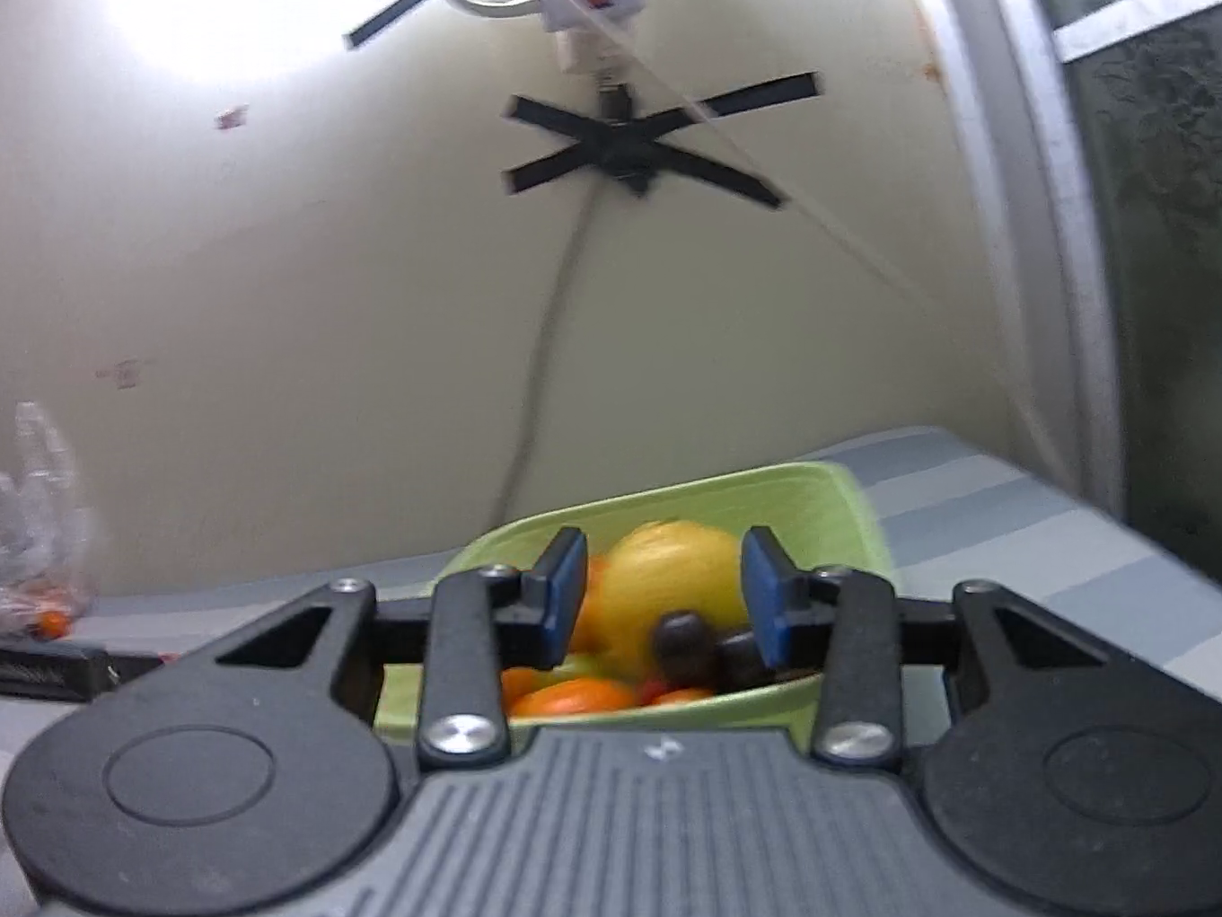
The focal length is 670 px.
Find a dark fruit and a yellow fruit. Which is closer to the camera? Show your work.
Dark fruit: pixel (682, 640), depth ≈ 18.8 cm
Yellow fruit: pixel (663, 568), depth ≈ 22.9 cm
Compare the depths: 18.8 < 22.9
Closer to the camera: dark fruit
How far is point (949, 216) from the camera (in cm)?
47.0
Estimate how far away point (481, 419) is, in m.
0.498
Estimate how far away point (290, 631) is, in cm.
7.6
